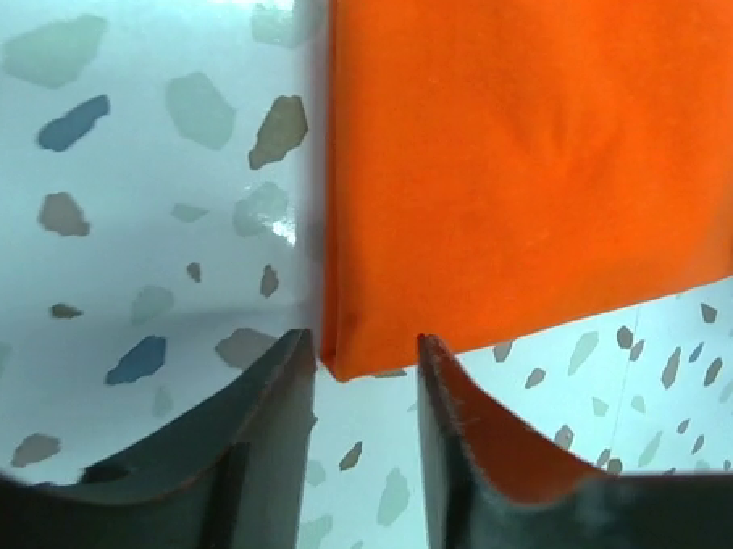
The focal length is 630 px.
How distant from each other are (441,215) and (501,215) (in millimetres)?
21

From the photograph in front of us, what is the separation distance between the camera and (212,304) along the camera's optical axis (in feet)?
0.528

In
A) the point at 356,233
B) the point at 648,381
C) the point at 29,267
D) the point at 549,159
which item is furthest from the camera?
the point at 648,381

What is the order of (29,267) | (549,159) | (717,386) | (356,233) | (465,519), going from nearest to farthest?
(465,519) → (29,267) → (356,233) → (549,159) → (717,386)

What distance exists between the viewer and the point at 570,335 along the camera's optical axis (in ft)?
0.784

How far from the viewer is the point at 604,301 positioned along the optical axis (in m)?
0.223

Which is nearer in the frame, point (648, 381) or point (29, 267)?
point (29, 267)

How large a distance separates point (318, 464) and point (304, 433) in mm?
50

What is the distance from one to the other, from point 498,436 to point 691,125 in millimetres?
173

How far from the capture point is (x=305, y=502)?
197mm

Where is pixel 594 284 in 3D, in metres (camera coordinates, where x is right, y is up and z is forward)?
(0.079, -0.004, 0.214)

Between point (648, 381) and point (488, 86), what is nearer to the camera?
point (488, 86)

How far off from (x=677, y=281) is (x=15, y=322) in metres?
0.226

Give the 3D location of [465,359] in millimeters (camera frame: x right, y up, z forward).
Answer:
(34, -28, 213)

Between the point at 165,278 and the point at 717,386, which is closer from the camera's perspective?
the point at 165,278

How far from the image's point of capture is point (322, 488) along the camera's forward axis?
198 millimetres

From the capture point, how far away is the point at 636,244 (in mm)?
216

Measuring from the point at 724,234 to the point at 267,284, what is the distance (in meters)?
0.193

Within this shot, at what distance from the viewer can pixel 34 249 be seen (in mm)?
136

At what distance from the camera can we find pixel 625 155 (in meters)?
0.201

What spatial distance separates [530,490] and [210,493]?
1.35 inches

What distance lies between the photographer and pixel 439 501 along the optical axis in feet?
0.333

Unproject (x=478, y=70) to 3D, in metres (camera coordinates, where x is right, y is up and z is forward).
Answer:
(0.030, 0.054, 0.163)
